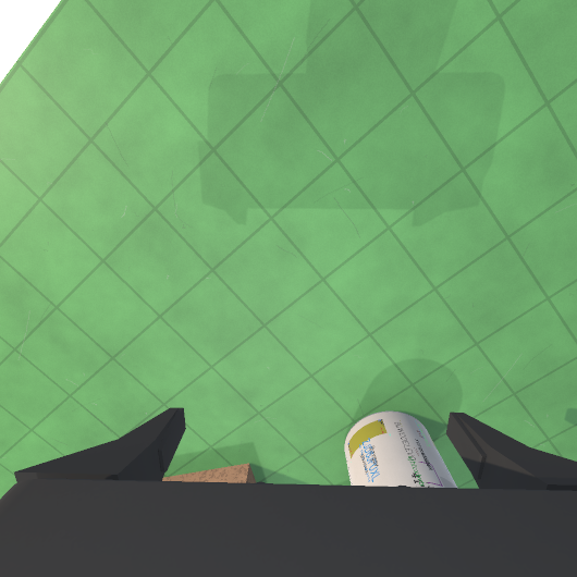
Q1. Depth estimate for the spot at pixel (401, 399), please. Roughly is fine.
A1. I'd estimate 28 centimeters.

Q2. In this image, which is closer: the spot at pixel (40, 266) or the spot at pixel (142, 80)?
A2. Going with the spot at pixel (142, 80).

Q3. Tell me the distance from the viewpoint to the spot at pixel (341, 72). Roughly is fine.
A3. About 20 centimeters from the camera.

